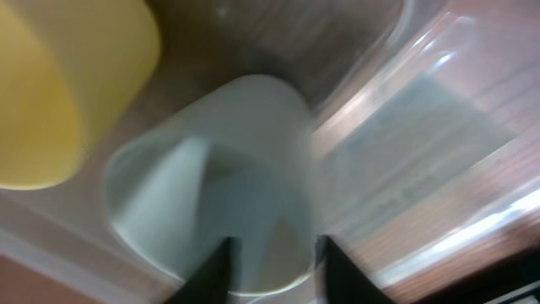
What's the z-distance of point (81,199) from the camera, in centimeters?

21.3 cm from the camera.

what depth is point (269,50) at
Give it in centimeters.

The camera is 14.7 cm from point (269,50).

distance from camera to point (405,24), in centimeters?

13.5 cm, roughly.

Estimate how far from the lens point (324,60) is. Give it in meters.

Looks like 0.147 m.

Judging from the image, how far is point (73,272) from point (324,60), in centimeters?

Around 29.9 cm.

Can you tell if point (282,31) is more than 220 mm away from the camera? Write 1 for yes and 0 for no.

0

